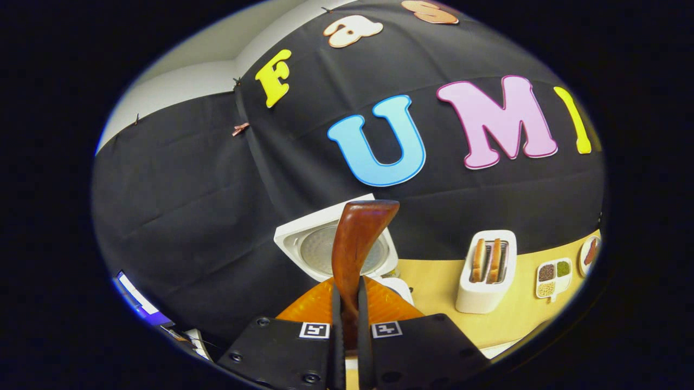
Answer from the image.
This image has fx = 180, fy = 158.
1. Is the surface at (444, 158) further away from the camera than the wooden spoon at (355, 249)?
Yes
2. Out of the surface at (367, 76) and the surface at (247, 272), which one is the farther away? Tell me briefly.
Farther: the surface at (247, 272)
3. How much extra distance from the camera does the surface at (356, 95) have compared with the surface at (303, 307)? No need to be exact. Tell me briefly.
The surface at (356, 95) sits 440 millimeters further back.
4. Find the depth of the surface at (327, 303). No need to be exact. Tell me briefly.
Somewhere near 93 millimeters.
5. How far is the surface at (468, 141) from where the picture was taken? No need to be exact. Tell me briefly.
Roughly 406 millimeters from the viewpoint.
